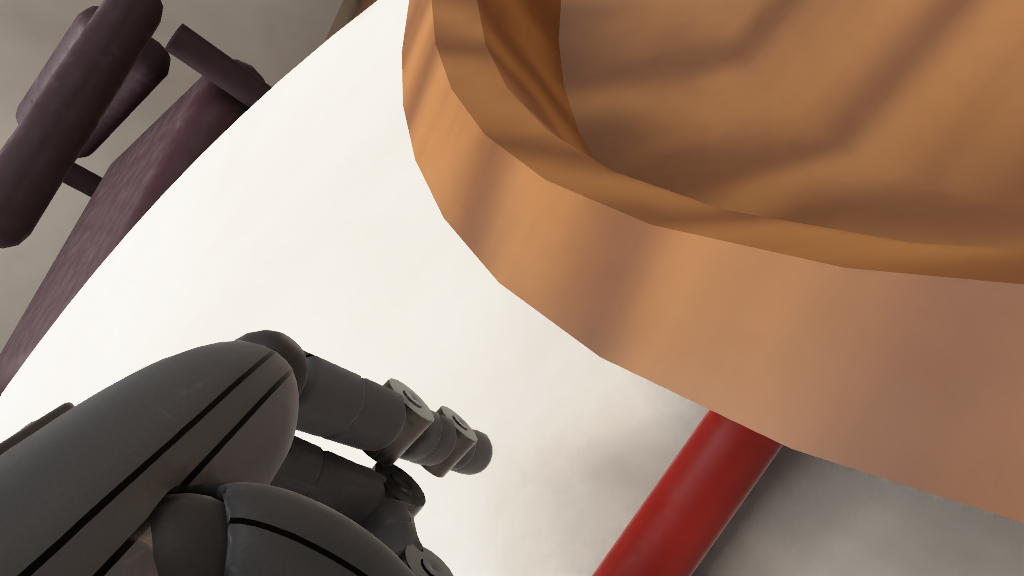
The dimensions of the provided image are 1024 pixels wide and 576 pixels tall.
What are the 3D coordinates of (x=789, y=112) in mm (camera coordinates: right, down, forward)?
(64, -41, 166)

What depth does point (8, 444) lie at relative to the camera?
0.252ft

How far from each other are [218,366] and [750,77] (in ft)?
0.470

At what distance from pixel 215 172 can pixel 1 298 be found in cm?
202.5

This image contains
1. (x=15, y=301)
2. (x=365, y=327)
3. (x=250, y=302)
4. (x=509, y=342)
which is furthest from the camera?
(x=15, y=301)

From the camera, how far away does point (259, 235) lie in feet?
1.545

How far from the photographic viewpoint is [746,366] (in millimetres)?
64

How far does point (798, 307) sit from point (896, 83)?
0.113 meters

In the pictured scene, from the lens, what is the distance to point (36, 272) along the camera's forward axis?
2278mm

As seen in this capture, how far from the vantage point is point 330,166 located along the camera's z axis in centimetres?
43.8

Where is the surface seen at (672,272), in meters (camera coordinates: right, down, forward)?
(0.017, -0.002, 0.074)

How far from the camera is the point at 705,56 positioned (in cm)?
18.8

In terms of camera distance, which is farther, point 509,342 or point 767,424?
point 509,342

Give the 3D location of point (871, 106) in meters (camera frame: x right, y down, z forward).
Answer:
(0.076, -0.038, 0.151)

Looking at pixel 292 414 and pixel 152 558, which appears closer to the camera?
pixel 152 558

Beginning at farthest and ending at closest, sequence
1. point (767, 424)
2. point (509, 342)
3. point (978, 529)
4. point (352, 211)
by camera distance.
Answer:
1. point (352, 211)
2. point (509, 342)
3. point (978, 529)
4. point (767, 424)

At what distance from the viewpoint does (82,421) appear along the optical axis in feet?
0.259

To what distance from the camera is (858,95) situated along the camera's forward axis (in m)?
0.155

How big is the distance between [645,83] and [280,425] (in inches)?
5.04

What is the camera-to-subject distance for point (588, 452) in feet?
0.618

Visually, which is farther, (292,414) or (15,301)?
(15,301)

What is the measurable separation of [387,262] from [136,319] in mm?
374

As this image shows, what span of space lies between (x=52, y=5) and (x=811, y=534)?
9.977 feet
